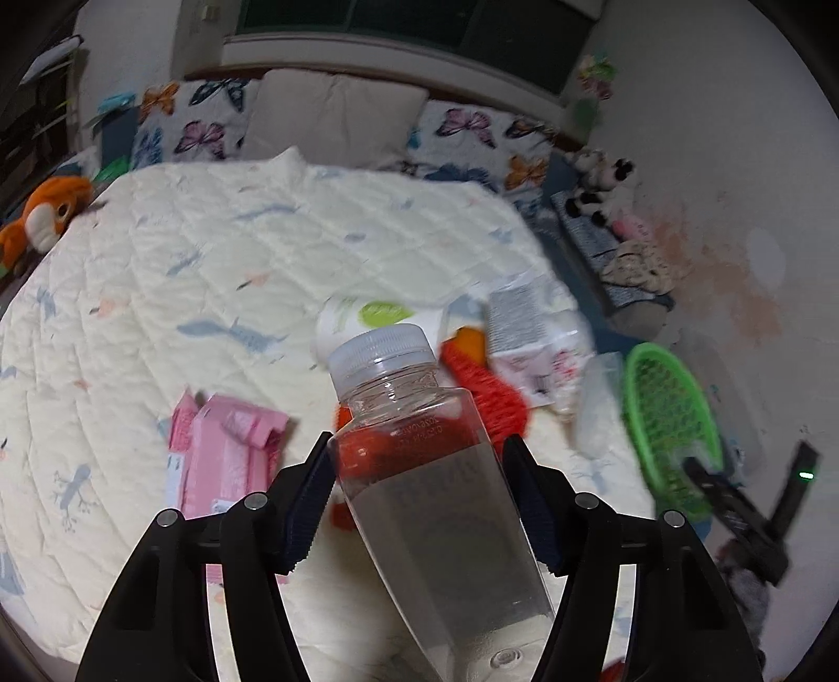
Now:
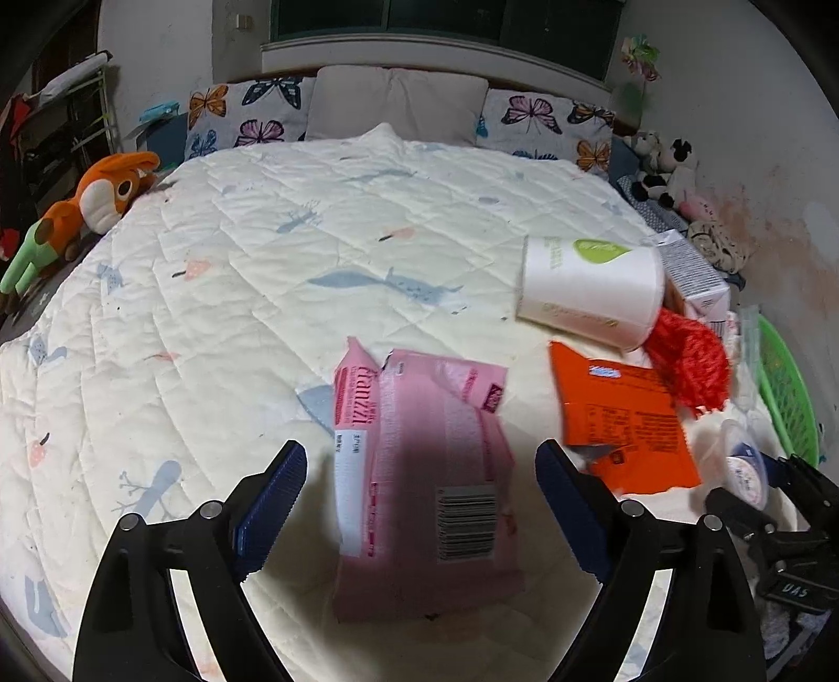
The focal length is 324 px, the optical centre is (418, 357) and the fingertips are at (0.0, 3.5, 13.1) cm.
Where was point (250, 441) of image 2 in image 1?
[128, 454]
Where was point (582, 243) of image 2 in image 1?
[370, 307]
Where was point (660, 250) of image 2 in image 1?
[494, 298]
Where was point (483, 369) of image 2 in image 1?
[266, 416]
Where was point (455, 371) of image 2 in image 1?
[243, 417]
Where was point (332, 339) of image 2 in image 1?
[183, 381]
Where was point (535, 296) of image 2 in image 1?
[323, 354]
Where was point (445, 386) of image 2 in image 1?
[231, 430]
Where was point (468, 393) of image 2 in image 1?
[251, 435]
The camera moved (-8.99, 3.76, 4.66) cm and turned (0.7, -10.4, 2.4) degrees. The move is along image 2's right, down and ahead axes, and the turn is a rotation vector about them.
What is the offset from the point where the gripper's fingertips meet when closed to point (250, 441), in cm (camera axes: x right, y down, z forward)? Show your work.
Match in image 1: (128, 454)
Lens distortion: too large to triangulate
Depth ≈ 14.0 cm
Right of the camera ≈ -8.3 cm
Down from the camera ≈ 4.1 cm
Offset = (right, down, depth) - fingertips = (-8.3, 4.1, 14.0) - (0.0, 3.5, 13.1) = (-8.3, 0.6, 0.9) cm
If I closed now, would that point be between the fingertips? no
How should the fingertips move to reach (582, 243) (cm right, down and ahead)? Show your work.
Match in image 1: (370, 307)
Lens distortion: too large to triangulate
Depth ≈ 16.3 cm
Right of the camera ≈ 9.5 cm
Down from the camera ≈ -6.6 cm
Offset = (right, down, depth) - fingertips = (9.5, -6.6, 16.3) - (0.0, 3.5, 13.1) = (9.5, -10.1, 3.2) cm
If I closed now, would that point be between the fingertips? no
